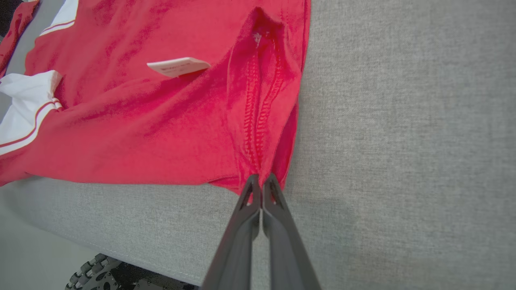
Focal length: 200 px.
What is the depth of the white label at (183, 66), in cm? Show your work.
Physical size ≈ 4.3 cm
Edge pixels: (155, 71), (208, 63)
Size in pixels = √((208 − 155)² + (71 − 63)²) = 54 px
Depth = focal length × physical size / size in pixels = 200 × 4.3 / 54 = 15.9 cm
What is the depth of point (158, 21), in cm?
18.0
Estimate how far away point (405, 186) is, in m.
0.105
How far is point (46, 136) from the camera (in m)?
0.204
